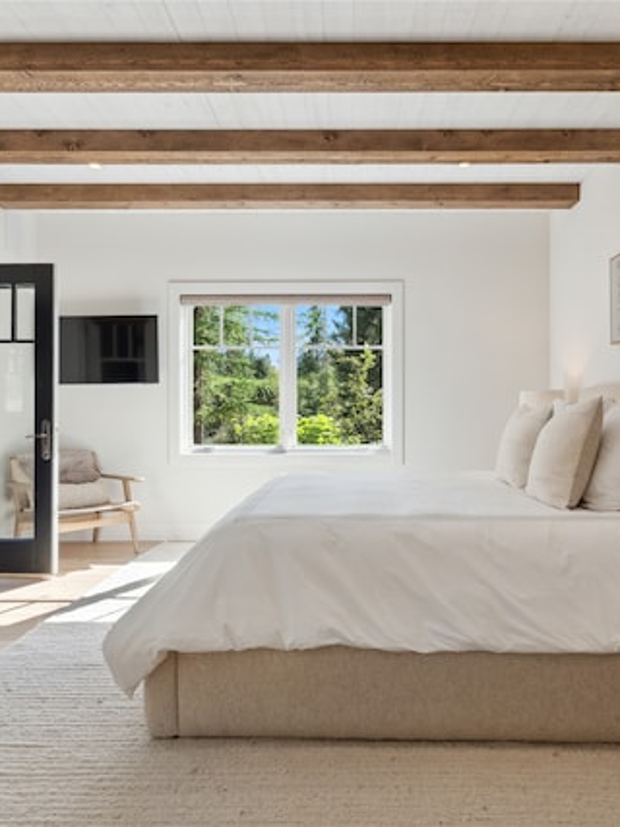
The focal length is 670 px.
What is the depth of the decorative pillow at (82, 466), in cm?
510.5
